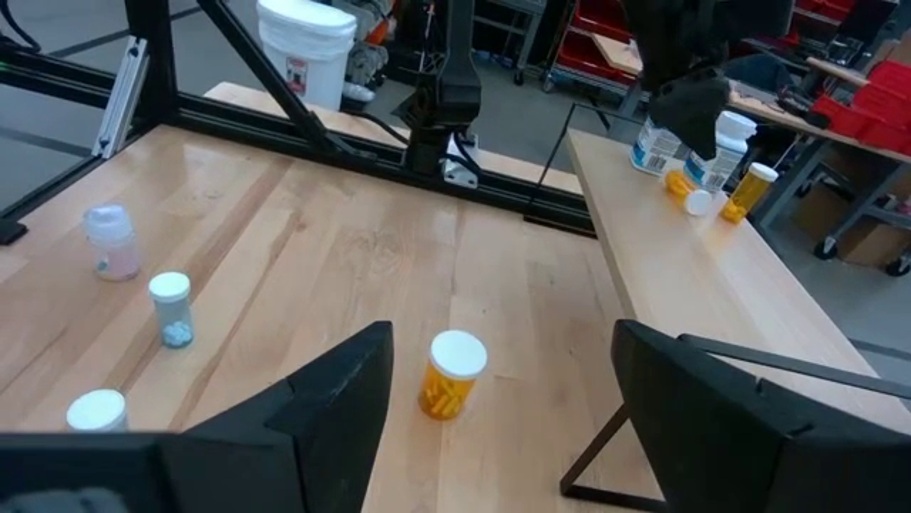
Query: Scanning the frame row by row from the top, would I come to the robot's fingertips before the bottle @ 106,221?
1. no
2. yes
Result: 1
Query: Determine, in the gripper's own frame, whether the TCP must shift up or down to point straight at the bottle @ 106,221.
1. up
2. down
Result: 2
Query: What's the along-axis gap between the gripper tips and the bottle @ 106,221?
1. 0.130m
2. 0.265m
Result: 2
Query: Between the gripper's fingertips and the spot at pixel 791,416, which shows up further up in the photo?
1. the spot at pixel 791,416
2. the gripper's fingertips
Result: 2
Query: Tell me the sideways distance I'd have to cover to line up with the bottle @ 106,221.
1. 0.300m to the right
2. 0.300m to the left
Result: 2
